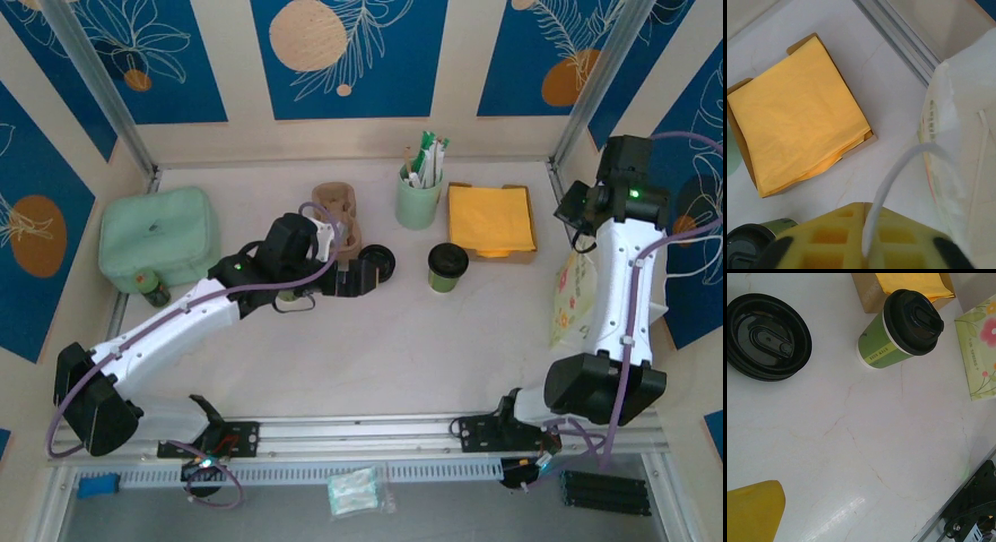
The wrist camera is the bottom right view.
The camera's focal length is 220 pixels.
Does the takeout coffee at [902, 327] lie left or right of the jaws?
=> Confirmed: right.
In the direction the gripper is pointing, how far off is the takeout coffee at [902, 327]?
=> I'd say 212 mm.
